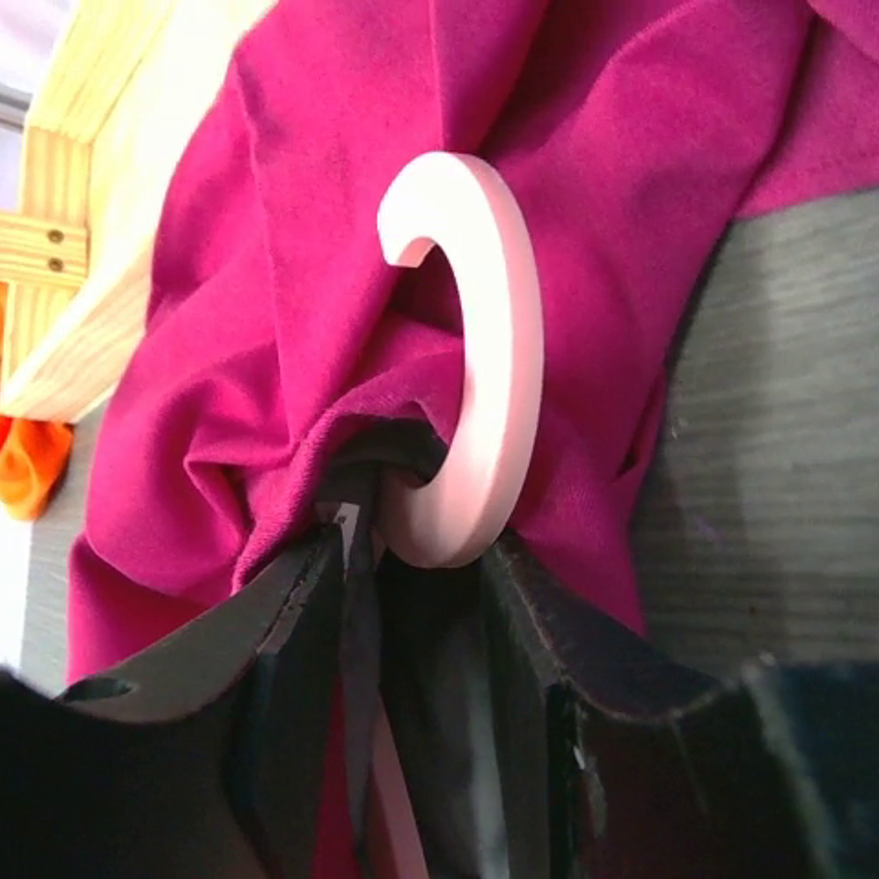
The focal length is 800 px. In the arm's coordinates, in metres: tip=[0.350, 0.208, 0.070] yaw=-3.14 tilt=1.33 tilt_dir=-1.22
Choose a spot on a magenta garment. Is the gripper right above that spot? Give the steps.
Magenta garment: at (661, 114)
Going straight down, the gripper lands at: (408, 545)
Offset right in the picture ~ 0.047 m
Offset up in the picture ~ 0.077 m
Picture right, in the arm's axes = (cos(yaw), sin(yaw)) = (cos(-3.14), sin(-3.14)) = (-1.000, -0.002)
Picture up, in the arm's axes = (-sin(yaw), cos(yaw)) = (0.002, -1.000)
Move = offset right * picture right + offset up * picture up = 0.047 * (-1.000, -0.002) + 0.077 * (0.002, -1.000) = (-0.047, -0.077) m
New position = tip + move = (0.350, 0.208) + (-0.047, -0.077) = (0.303, 0.131) m
Length of the move = sqrt((-0.047)**2 + (-0.077)**2) = 0.090 m
Lined up (within 0.02 m)? 0.090 >= 0.02, so no
